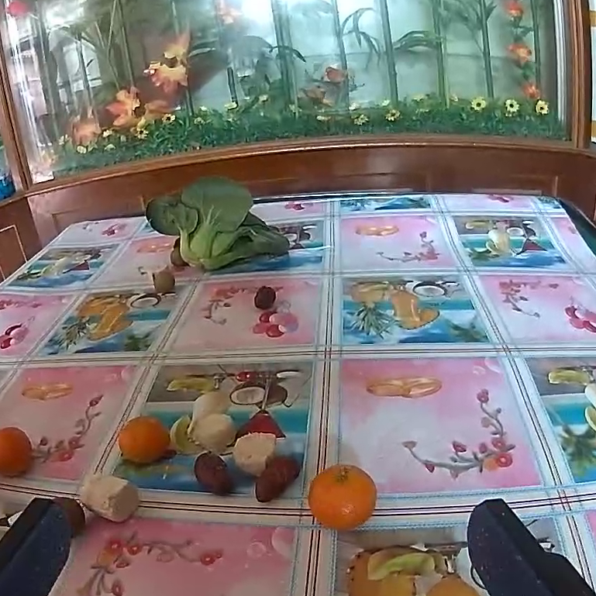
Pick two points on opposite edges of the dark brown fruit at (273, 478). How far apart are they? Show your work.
True size ≈ 3.1 cm
Endpoints: (256, 498), (293, 458)
Size in the image = √((293 - 256)² + (498 - 458)²) = 54 px
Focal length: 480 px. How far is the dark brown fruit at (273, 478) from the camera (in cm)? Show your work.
Depth = focal length · true size / size in the image = 480 · 3.1 / 54 = 27.6 cm
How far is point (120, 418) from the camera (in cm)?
33.8
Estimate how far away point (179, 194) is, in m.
0.51
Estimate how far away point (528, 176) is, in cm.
120.0
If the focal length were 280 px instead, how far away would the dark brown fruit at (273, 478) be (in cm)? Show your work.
Depth = focal length · true size / size in the image = 280 · 3.1 / 54 = 16.1 cm
